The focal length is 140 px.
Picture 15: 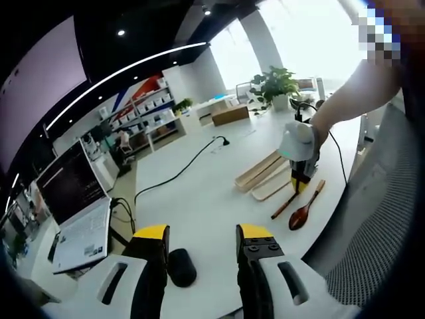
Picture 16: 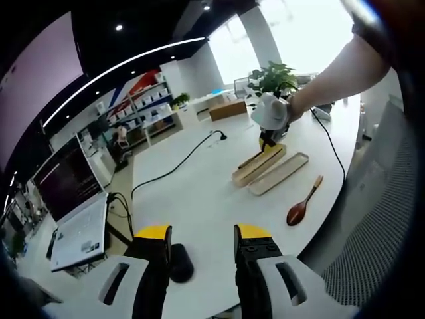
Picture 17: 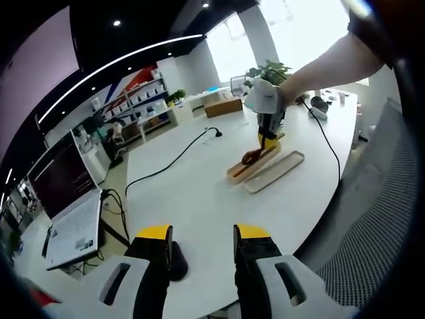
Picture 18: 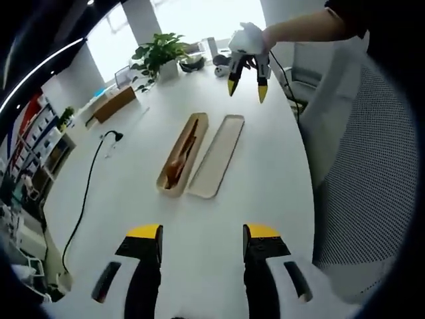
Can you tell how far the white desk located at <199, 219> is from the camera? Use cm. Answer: roughly 22.4 cm
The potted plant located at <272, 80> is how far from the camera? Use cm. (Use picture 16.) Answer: roughly 87.9 cm
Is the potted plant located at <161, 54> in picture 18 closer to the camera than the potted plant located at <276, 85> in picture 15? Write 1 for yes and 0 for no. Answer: 1
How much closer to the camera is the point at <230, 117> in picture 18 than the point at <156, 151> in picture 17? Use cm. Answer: 47.7 cm
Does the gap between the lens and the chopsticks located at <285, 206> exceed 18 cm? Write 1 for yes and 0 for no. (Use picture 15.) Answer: 1
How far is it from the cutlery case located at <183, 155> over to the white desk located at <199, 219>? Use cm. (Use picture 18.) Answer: roughly 14.5 cm
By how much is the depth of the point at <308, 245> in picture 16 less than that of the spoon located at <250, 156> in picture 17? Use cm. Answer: 18.8 cm
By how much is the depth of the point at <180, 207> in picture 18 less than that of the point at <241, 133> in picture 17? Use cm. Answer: 43.8 cm
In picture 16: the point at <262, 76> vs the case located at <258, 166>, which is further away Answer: the point at <262, 76>
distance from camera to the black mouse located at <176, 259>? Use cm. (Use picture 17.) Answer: roughly 23.5 cm
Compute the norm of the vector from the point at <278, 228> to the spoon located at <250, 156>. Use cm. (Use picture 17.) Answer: roughly 20.3 cm
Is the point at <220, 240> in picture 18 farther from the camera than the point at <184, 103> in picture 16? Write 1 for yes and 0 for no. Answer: 0
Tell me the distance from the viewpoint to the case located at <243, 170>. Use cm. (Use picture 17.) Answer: roughly 43.5 cm
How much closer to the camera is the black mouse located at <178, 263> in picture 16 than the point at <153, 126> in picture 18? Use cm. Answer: 21.6 cm
